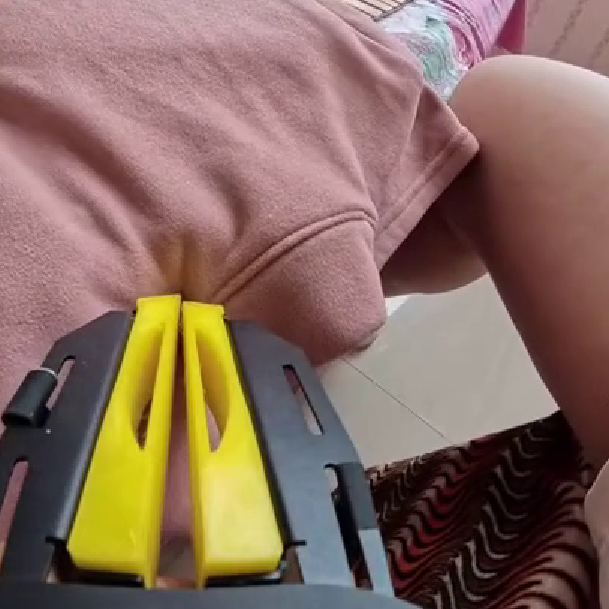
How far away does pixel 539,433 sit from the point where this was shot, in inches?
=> approx. 10.0 in
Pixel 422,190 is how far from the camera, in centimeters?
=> approx. 23.3 cm
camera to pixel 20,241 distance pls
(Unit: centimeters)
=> approx. 11.7 cm
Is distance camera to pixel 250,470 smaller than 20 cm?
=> yep
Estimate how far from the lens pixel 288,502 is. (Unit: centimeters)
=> approx. 7.1 cm
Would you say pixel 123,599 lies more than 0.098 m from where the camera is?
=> nope
